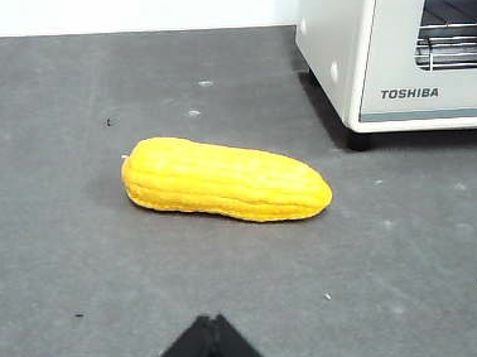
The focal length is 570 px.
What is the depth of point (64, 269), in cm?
33.2
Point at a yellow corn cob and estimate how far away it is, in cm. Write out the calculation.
Location: (182, 174)
Endpoints: (123, 169), (331, 193)
Size in pixels = √((331 - 123)² + (193 - 169)²) = 209 px
Real size ≈ 13.3 cm
Depth = focal length × real size / size in pixels = 570 × 13.3 / 209 = 36.3 cm
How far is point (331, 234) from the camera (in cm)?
35.5
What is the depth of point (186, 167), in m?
0.357
